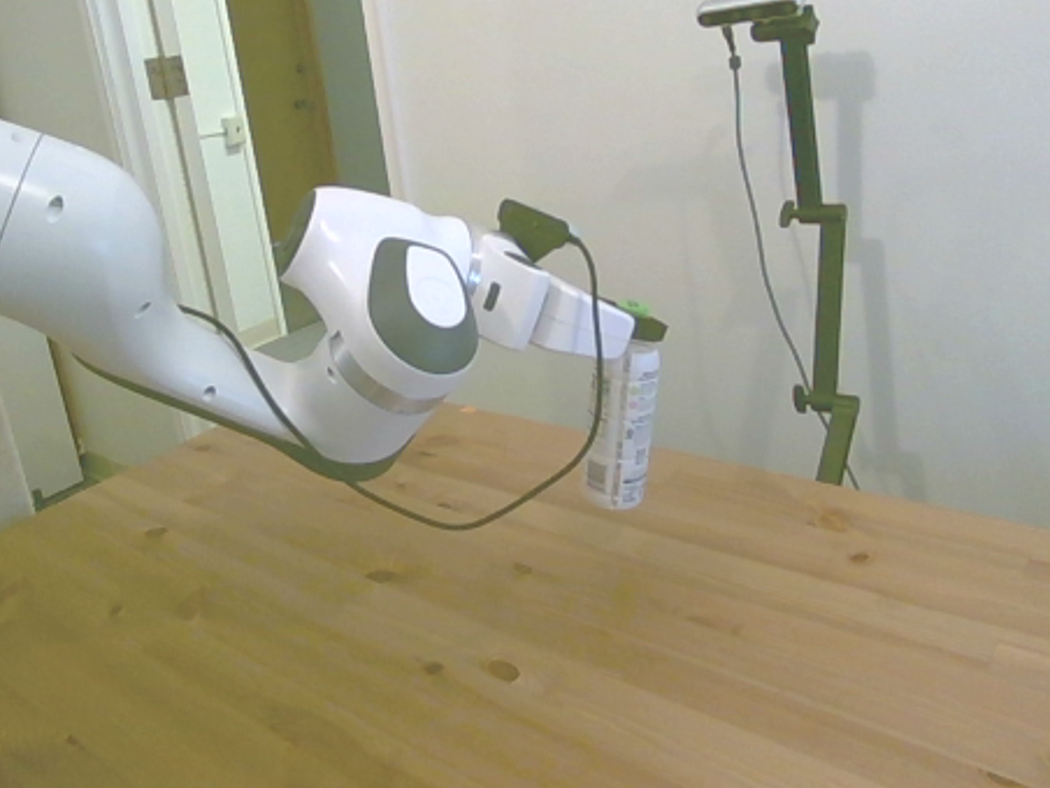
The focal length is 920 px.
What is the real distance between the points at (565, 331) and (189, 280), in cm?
28.5
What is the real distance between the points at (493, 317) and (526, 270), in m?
0.076
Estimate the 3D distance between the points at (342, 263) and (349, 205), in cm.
4.6
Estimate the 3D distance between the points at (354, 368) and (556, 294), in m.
0.167
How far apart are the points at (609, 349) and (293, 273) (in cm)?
23.9
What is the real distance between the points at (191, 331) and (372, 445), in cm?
14.1
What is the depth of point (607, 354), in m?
0.686
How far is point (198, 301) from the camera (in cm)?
51.3
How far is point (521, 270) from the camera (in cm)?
67.1
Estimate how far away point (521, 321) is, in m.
0.664
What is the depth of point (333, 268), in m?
0.622
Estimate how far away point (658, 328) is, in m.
0.806
